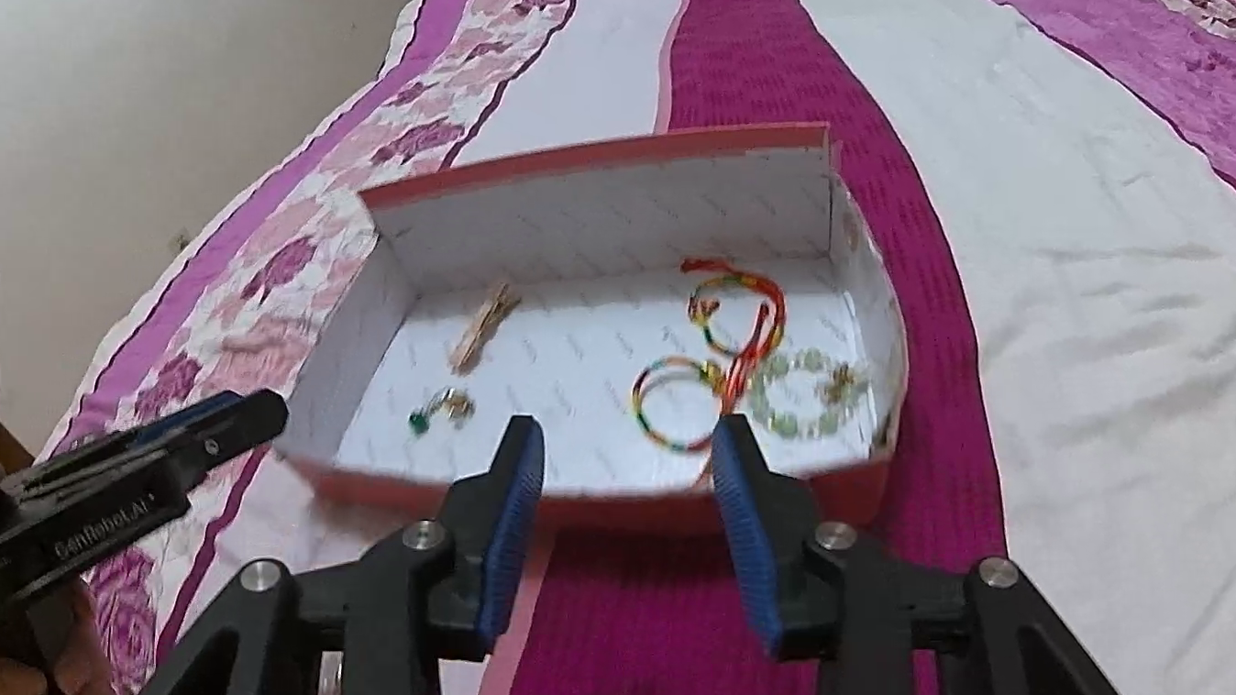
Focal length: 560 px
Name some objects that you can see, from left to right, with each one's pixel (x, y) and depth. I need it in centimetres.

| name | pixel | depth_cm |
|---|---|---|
| white cardboard box | [541, 285] | 34.0 |
| colorful braided bracelet | [730, 384] | 24.4 |

